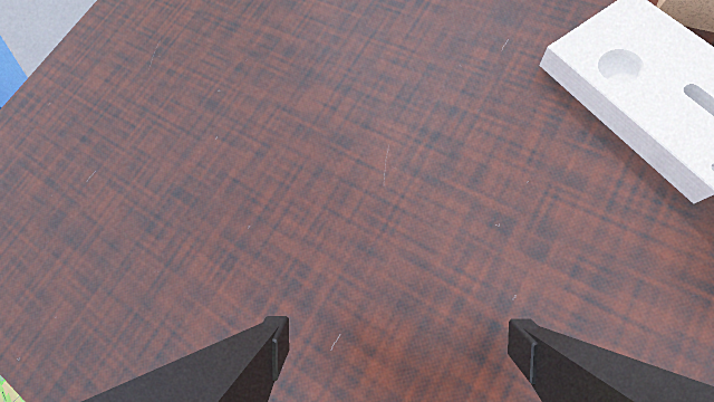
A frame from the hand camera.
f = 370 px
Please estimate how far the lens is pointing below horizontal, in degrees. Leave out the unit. 69
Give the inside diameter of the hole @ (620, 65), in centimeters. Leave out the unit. 1.9
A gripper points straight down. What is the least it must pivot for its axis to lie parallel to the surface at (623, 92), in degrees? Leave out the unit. 90
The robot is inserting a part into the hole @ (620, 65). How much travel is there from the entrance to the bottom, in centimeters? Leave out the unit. 0.5
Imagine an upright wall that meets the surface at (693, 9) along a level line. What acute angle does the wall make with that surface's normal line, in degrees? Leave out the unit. 90
